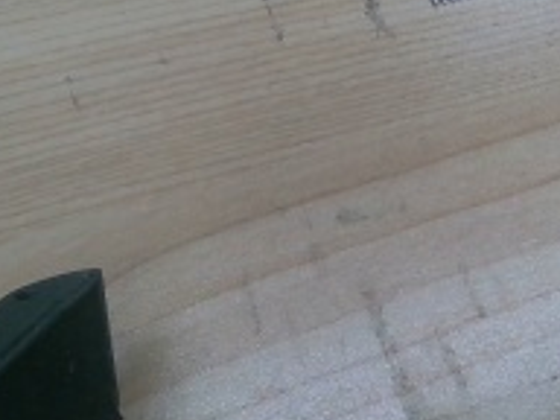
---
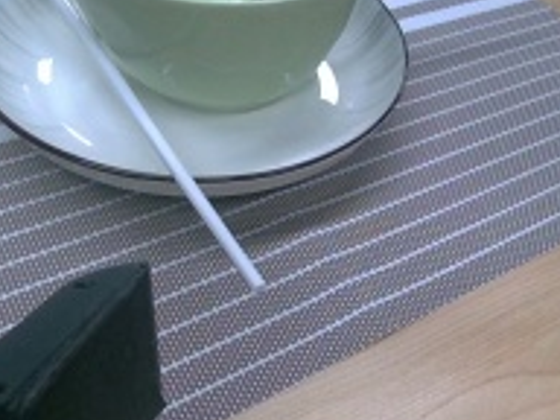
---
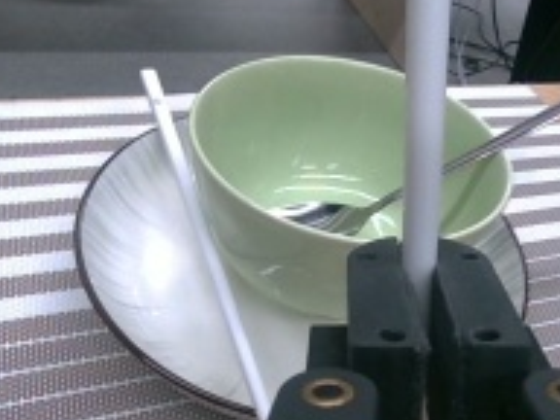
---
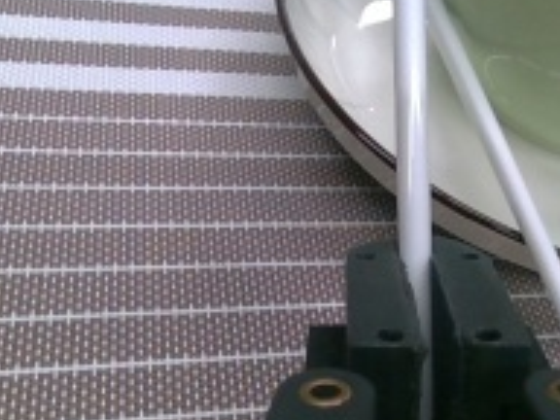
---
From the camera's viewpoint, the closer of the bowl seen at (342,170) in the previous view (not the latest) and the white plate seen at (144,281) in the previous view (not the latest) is the white plate.
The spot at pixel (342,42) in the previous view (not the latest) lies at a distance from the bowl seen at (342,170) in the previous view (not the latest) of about 152 cm.
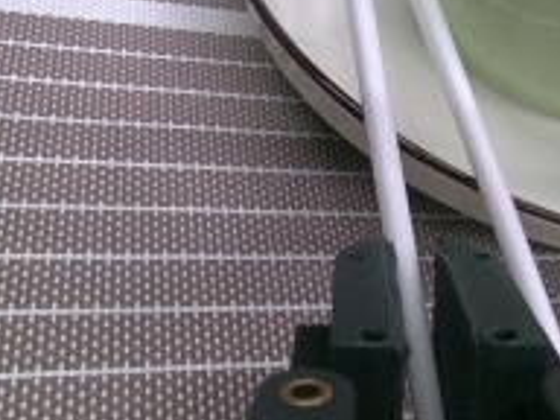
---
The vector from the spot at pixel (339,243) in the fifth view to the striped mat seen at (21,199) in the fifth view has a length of 7 cm.
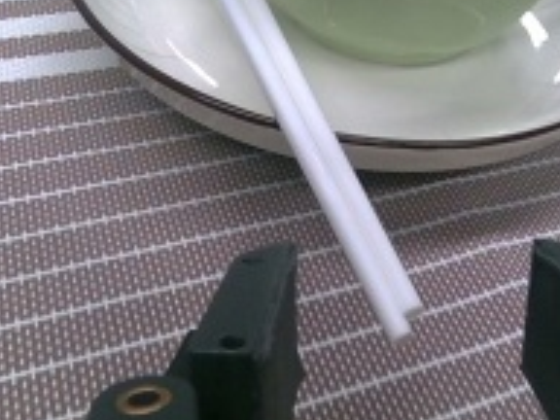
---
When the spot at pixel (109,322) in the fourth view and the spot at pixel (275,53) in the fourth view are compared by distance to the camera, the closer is the spot at pixel (109,322) in the fourth view.
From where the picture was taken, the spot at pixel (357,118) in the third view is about 29 cm away.
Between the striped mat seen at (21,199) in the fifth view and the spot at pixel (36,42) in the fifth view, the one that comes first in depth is the striped mat seen at (21,199) in the fifth view.
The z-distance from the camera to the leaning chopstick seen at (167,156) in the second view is 22 cm.
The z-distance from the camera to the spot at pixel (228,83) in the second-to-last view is 17 cm.
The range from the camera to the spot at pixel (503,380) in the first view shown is 10 cm.
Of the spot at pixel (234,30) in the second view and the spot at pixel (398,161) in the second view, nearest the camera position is the spot at pixel (234,30) in the second view.
